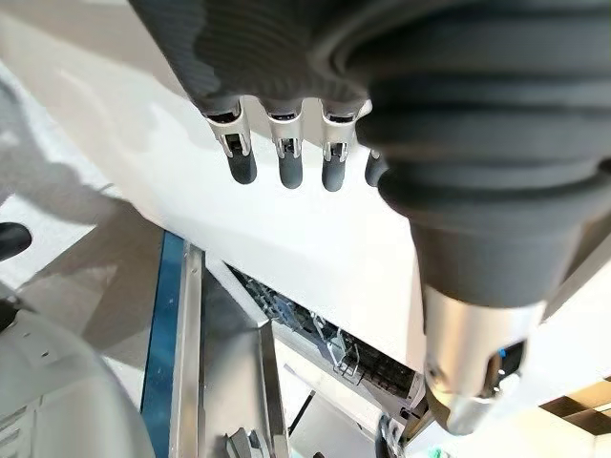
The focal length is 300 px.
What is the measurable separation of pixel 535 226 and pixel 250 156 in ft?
0.440

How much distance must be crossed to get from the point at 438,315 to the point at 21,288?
0.849m

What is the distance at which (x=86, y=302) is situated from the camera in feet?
2.391

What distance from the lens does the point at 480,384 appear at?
10.1 centimetres

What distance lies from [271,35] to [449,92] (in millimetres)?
42

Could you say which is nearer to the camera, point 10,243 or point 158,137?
point 158,137

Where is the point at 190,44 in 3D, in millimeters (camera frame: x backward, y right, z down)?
(-77, -31, -52)

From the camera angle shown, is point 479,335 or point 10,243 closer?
point 479,335

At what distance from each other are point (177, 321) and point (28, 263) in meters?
0.427

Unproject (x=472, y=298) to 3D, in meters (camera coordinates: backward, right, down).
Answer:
(-0.075, 0.040, 0.013)

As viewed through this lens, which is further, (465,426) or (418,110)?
(465,426)

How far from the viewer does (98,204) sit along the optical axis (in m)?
0.681

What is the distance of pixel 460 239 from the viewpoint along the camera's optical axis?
0.066 m

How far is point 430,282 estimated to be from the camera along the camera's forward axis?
3.30 inches

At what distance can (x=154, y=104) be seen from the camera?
0.269m

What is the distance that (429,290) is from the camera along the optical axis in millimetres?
86

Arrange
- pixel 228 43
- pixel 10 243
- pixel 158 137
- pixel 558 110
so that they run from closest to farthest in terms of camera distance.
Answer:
1. pixel 558 110
2. pixel 228 43
3. pixel 158 137
4. pixel 10 243

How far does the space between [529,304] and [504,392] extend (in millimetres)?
57

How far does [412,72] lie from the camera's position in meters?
0.053

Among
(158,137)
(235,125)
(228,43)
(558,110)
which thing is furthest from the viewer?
(158,137)

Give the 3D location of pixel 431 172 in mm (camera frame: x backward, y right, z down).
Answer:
(-61, 24, -15)

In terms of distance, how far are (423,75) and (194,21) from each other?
0.183 feet

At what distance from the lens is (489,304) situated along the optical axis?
0.245ft
